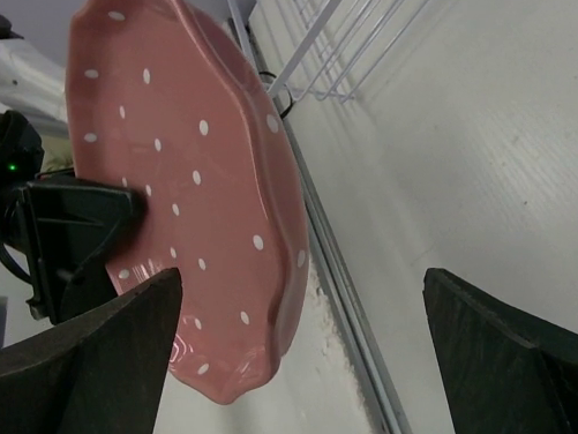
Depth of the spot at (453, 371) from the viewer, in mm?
117 mm.
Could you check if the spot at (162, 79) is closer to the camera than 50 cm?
Yes.
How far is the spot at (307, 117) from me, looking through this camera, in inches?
22.0 in.
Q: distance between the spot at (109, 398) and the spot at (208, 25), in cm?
12.6 cm.
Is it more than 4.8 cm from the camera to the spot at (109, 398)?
Yes.
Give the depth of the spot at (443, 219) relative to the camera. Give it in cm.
37.5 cm.
